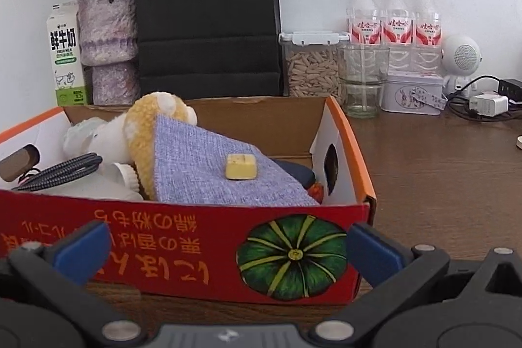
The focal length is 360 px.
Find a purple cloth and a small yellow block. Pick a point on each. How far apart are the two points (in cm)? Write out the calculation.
Purple cloth: pixel (189, 154), depth ≈ 27.6 cm
Small yellow block: pixel (241, 165), depth ≈ 24.6 cm
Offset across the image ≈ 3.9 cm
Depth offset = 27.6 - 24.6 = 3.0 cm
Straight-line distance = √(offset across the image² + depth offset²) = √(3.9² + 3.0²) = 4.9 cm
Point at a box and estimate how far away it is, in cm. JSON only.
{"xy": [168, 249], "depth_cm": 18.9}
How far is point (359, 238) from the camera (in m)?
0.118
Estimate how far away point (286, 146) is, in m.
0.396
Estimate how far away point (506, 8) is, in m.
0.551
